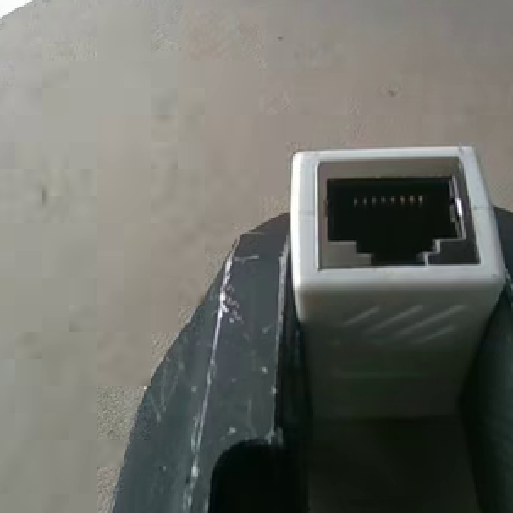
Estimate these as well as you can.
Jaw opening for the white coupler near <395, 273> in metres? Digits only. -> 0.021
